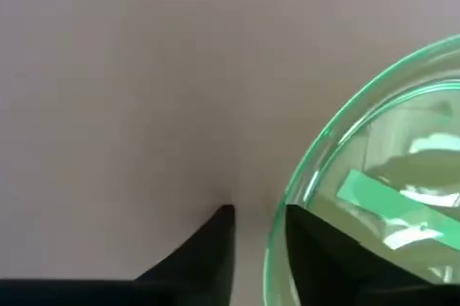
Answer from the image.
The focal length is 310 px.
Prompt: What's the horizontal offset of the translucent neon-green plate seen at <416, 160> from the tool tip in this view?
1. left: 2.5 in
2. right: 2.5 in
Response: 2

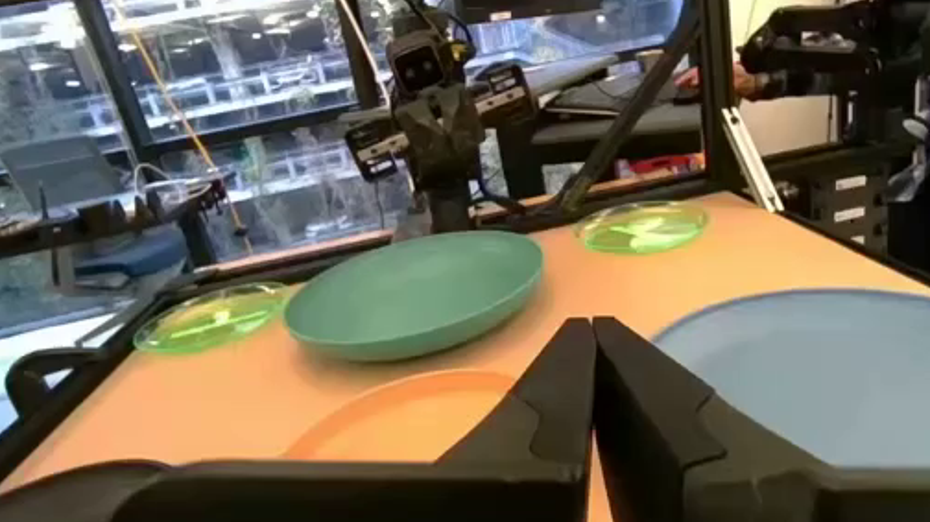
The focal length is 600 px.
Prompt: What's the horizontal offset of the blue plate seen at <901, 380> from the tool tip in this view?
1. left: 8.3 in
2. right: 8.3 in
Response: 2

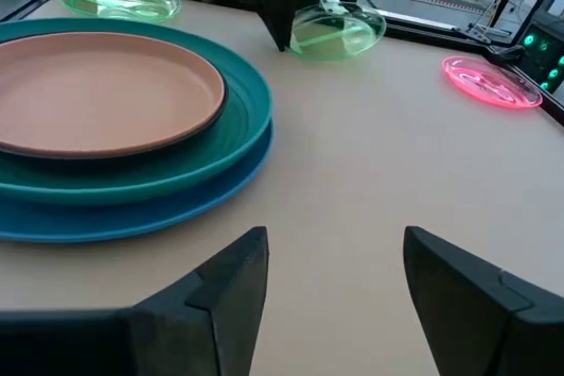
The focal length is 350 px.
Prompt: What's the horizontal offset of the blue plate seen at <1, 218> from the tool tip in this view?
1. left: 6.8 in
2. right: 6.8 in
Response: 1

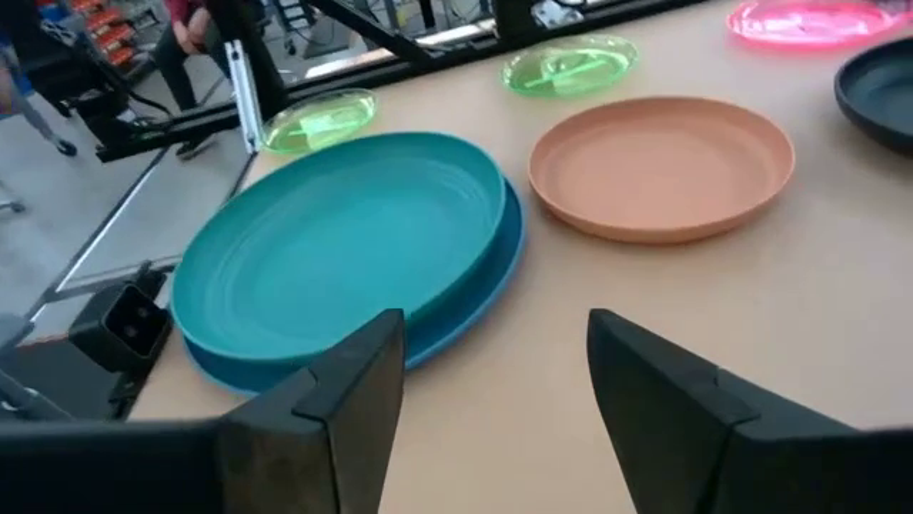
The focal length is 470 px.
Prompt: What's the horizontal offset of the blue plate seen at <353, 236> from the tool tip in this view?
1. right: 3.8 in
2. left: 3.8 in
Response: 2

